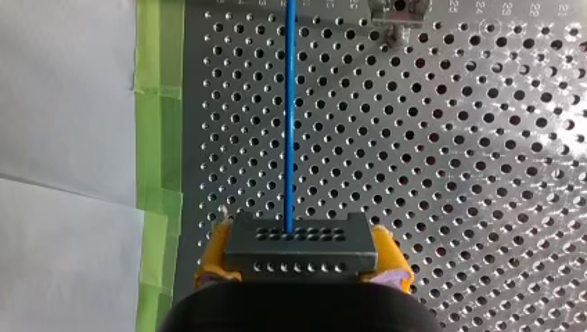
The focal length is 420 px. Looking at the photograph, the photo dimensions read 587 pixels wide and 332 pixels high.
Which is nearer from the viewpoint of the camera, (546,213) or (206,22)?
(546,213)

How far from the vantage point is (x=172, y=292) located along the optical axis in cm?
44.6

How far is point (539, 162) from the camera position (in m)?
0.34

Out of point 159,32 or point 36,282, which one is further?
point 36,282

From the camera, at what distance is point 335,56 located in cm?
36.3

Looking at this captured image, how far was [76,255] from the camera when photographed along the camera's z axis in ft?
1.55

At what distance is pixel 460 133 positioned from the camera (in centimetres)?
35.2

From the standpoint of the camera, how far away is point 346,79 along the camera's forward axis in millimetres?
368

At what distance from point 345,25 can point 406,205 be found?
0.17 metres

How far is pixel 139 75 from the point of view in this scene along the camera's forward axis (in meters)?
0.41

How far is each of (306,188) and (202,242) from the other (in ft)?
0.41

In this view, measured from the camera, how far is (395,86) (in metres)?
0.36

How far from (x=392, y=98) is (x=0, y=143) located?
431 mm

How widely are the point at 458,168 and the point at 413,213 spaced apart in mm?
56

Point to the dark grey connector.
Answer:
(301, 248)

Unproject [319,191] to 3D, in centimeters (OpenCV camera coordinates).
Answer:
(2.2, 1.3, 38.9)

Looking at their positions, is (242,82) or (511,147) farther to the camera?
(242,82)

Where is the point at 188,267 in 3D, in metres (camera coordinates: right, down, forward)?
(-0.111, 0.094, 0.436)
